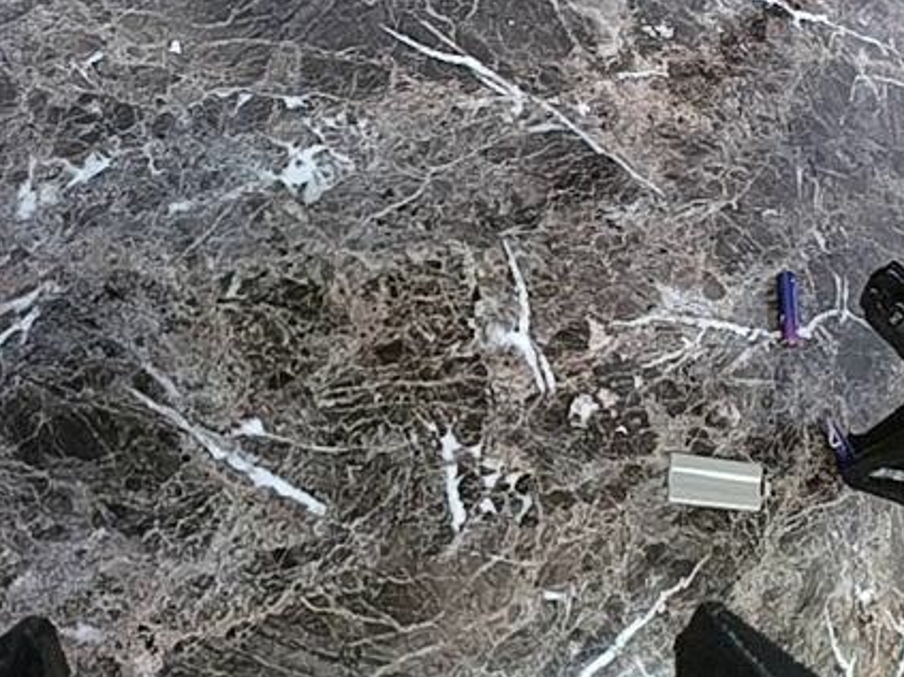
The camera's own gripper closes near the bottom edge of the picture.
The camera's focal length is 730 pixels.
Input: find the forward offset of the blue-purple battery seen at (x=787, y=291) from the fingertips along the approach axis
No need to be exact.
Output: 10 inches
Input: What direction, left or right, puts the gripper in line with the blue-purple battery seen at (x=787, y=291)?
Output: Right
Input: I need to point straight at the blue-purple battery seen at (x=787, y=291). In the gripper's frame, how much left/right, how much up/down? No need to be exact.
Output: Right 9 inches, then down 3 inches
